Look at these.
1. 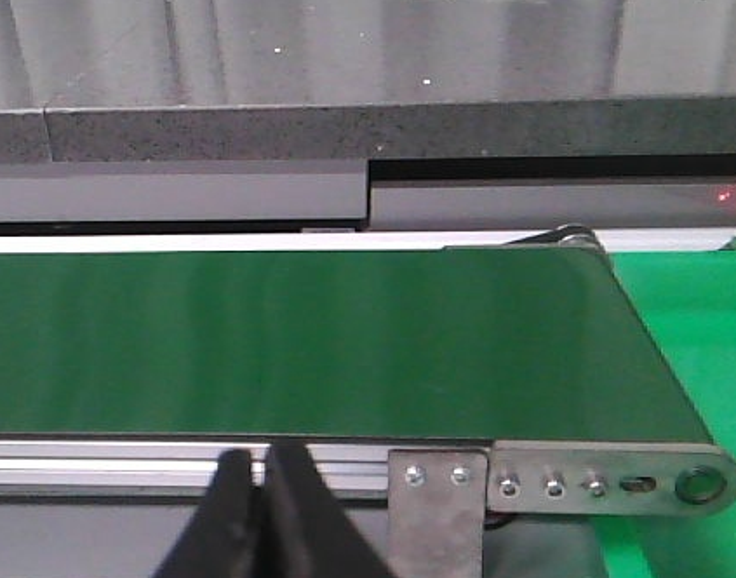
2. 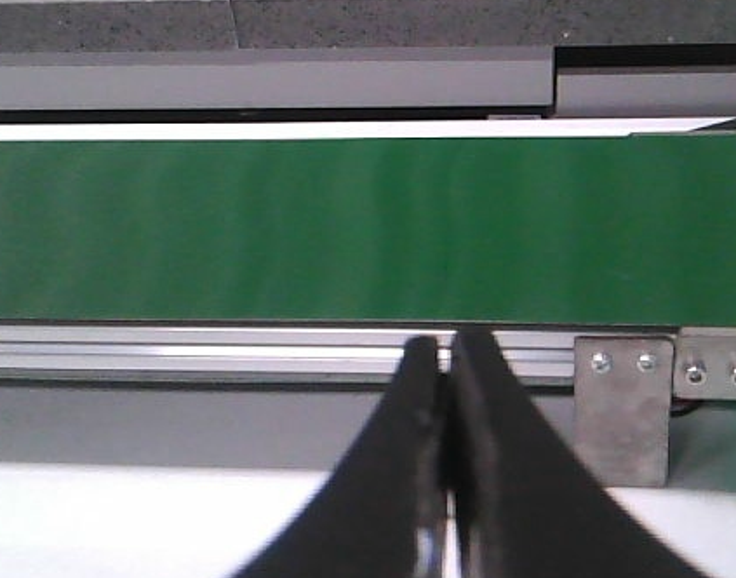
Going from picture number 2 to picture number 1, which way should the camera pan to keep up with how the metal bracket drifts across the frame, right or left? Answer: left
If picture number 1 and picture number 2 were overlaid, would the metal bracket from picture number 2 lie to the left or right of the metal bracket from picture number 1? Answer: right
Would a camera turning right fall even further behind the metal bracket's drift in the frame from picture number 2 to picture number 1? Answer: yes
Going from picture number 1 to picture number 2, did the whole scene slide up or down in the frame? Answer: up
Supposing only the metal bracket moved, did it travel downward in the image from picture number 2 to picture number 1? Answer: yes
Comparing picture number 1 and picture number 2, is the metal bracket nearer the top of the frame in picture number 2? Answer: yes
